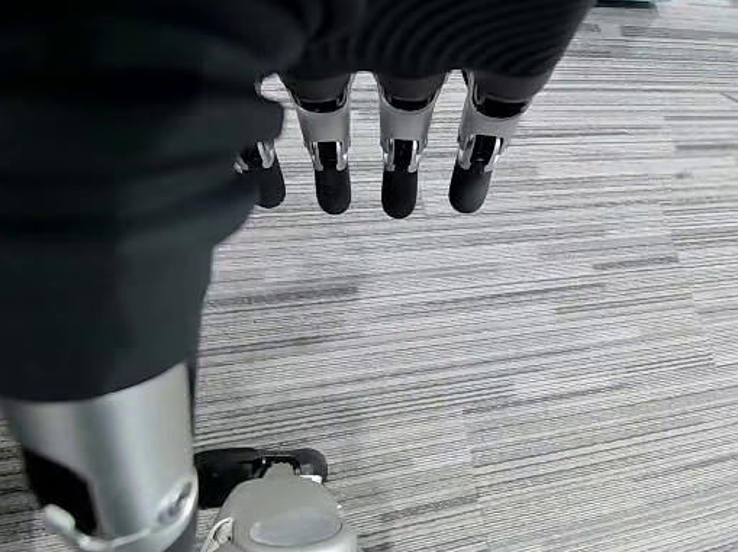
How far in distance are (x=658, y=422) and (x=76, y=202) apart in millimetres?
830

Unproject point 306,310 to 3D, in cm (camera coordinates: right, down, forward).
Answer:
(-8.9, 5.0, 64.6)

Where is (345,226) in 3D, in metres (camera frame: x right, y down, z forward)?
(-0.036, -0.075, 0.700)

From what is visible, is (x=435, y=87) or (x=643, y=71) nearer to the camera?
(x=435, y=87)

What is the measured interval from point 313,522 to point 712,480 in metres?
0.671

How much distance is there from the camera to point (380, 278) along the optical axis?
682 millimetres

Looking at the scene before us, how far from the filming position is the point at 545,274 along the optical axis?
737 millimetres

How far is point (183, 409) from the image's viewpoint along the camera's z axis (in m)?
0.066

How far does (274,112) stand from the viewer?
0.064 metres

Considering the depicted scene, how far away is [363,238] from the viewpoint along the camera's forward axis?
69.9cm

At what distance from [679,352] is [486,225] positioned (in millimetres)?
373

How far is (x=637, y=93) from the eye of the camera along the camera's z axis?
0.905m

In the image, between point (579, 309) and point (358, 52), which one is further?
point (579, 309)

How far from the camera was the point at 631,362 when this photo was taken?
714mm

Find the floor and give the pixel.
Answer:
[627, 365]

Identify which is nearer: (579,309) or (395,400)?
(395,400)

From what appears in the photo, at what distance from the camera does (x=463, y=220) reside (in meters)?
0.742

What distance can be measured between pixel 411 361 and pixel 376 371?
53 millimetres
